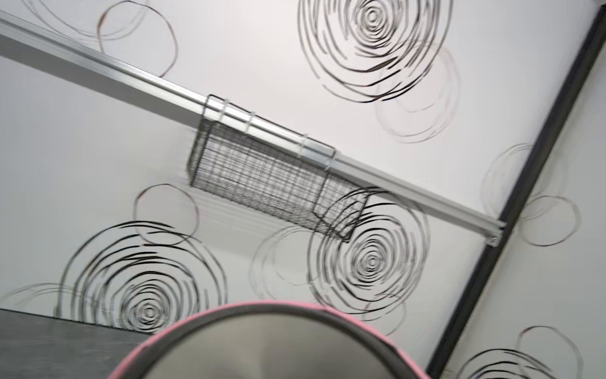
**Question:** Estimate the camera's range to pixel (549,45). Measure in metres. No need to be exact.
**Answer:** 0.82 metres

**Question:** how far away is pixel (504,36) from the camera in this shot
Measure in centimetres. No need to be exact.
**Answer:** 77 centimetres

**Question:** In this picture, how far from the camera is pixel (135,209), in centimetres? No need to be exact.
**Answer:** 58 centimetres

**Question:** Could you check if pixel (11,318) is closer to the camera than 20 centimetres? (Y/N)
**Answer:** N

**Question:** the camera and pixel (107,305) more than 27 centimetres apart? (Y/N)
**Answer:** Y

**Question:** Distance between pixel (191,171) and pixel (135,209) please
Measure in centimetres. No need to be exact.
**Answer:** 13 centimetres

